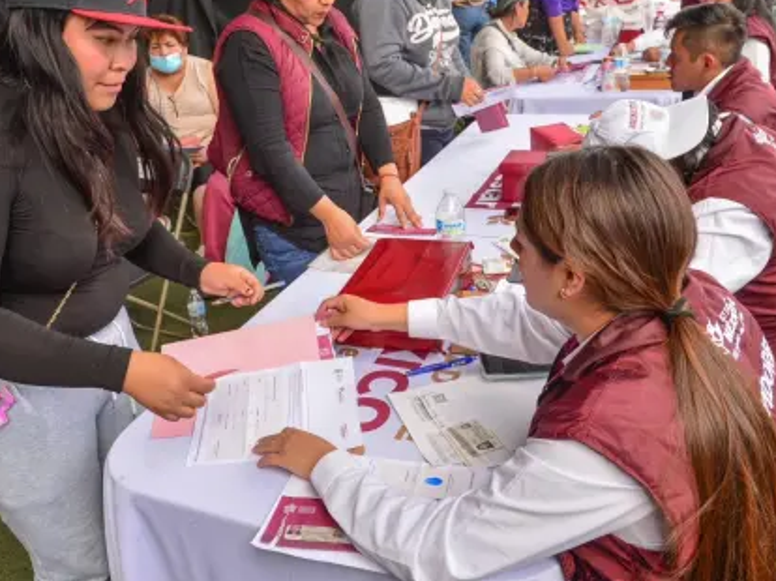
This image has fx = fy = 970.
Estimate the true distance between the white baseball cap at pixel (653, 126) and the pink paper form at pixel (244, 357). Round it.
approximately 87 centimetres
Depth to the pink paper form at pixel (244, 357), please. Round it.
approximately 159 centimetres
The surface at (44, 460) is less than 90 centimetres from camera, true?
no
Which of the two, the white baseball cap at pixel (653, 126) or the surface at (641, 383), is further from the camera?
the white baseball cap at pixel (653, 126)
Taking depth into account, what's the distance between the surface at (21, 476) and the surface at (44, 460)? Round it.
approximately 4 centimetres
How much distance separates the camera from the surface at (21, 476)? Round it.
approximately 147 centimetres
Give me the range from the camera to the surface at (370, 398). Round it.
approximately 150 centimetres
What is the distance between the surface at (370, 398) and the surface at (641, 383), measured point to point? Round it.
approximately 51 centimetres
